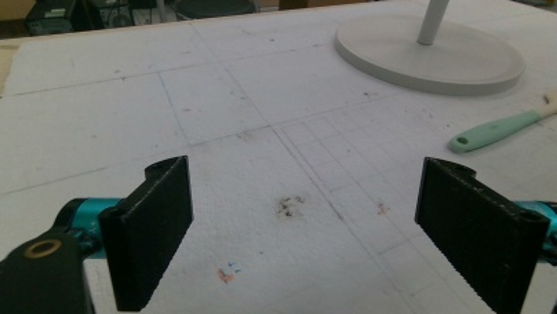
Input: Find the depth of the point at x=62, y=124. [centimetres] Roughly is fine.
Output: Approximately 23 cm
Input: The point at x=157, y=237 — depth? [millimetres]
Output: Approximately 78 mm
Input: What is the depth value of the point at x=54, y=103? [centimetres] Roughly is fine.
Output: Approximately 25 cm
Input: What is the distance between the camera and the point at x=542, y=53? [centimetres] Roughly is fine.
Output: Approximately 39 cm
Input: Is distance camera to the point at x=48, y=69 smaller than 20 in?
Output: Yes
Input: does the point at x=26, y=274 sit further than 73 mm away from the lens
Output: No
